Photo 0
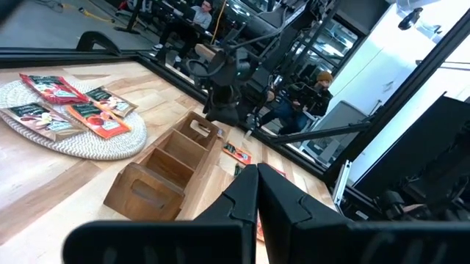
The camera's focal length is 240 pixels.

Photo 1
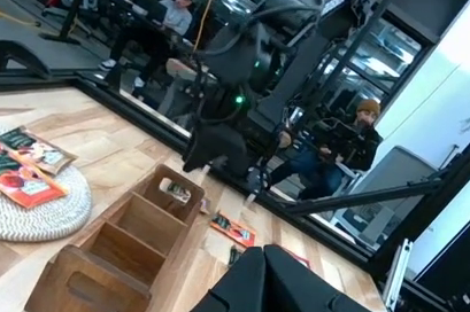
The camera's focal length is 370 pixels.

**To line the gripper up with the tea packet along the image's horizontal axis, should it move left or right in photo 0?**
left

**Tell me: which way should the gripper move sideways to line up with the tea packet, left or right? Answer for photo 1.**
left

